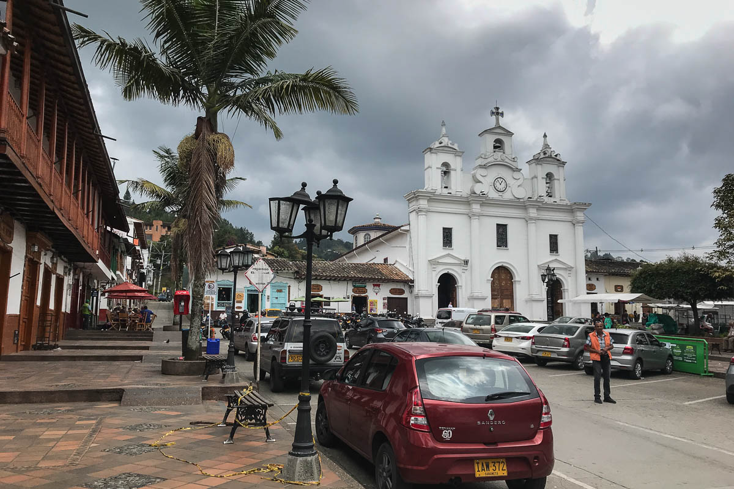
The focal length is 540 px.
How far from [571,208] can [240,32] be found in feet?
127

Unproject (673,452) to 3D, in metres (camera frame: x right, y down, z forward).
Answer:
(4.28, 2.91, 7.54)

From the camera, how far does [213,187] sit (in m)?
12.4

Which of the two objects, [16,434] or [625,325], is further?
[625,325]

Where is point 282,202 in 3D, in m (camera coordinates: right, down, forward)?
(-1.20, -0.59, 7.64)

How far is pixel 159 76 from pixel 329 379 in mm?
8518

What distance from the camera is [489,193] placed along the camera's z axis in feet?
142

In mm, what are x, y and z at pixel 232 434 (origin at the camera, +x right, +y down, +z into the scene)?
(-1743, 2454, 6969)

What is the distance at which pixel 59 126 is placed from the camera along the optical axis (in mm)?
14773

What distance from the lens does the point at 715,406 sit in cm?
1151

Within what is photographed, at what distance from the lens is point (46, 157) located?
11.7 metres

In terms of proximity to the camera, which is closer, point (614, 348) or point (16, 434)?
point (16, 434)

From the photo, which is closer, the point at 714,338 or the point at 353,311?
the point at 714,338

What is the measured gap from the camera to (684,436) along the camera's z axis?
861cm

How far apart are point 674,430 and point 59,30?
12.6 metres

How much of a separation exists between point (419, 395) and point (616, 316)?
43727 millimetres

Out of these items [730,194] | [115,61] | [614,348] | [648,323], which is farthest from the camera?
[648,323]

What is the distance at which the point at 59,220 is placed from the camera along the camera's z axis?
45.1 ft

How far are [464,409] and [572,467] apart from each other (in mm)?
2679

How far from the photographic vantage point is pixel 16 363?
43.5 feet

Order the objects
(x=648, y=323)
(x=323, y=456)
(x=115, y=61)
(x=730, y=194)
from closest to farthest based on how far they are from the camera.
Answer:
(x=323, y=456)
(x=115, y=61)
(x=730, y=194)
(x=648, y=323)

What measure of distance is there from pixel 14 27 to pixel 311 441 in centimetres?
875

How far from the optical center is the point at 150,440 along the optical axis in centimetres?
691
